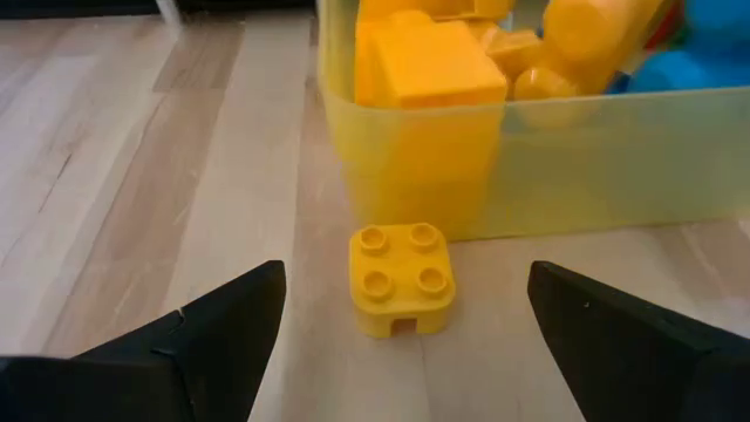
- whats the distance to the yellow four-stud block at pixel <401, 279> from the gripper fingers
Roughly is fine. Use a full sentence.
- The Euclidean distance from the gripper fingertips to the yellow four-stud block at pixel <401, 279> is 7 mm.
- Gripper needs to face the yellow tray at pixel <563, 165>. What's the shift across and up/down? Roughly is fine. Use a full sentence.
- Centering the claw on the yellow tray at pixel <563, 165> means moving it 48 mm right and 29 mm up.
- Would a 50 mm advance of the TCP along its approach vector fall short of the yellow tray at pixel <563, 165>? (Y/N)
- N
